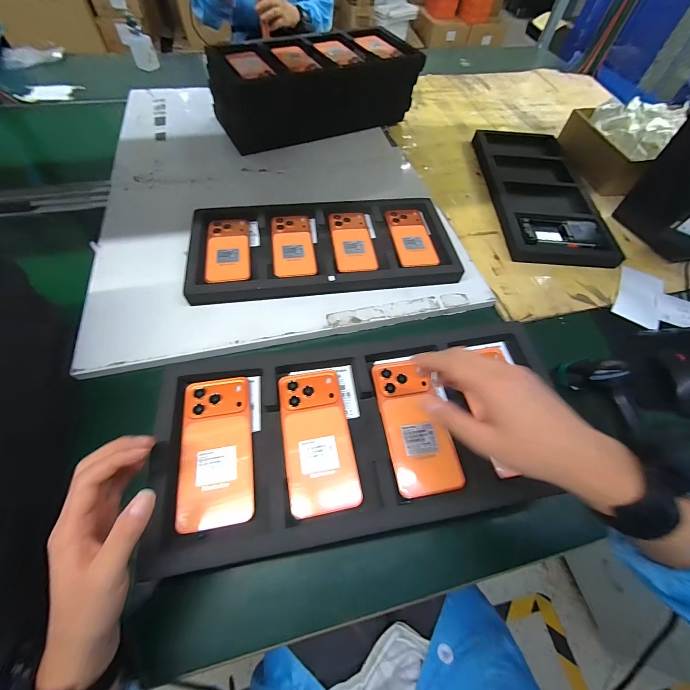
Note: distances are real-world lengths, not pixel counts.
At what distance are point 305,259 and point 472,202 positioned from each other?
0.45 m

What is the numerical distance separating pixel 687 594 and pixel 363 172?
84.0 cm

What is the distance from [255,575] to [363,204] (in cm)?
64.1

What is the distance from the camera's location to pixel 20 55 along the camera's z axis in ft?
3.21

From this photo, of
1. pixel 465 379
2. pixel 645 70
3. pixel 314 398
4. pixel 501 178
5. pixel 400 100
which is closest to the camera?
pixel 465 379

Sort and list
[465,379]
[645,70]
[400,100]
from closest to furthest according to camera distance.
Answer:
1. [465,379]
2. [400,100]
3. [645,70]

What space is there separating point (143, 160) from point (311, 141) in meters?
0.40

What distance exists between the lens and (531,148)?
871 millimetres

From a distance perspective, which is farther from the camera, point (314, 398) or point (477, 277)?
point (477, 277)

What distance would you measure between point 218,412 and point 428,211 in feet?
1.81

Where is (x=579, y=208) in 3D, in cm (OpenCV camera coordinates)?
(52.3, -30.3, 69.7)

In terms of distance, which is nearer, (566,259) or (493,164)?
(566,259)

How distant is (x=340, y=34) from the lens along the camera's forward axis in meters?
0.82

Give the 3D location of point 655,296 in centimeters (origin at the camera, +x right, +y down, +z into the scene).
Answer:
(60.5, -9.4, 61.1)

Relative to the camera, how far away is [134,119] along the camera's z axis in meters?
0.81

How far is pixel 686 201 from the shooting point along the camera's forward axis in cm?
57.3

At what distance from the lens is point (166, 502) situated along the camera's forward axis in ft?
1.03

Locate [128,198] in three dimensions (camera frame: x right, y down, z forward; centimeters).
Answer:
(-45.3, -30.6, 65.5)

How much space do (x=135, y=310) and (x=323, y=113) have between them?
664 millimetres

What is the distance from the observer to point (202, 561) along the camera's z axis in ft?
1.01

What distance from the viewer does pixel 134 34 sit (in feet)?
3.09

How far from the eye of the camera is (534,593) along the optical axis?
96.4cm

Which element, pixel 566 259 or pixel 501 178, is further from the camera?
pixel 501 178
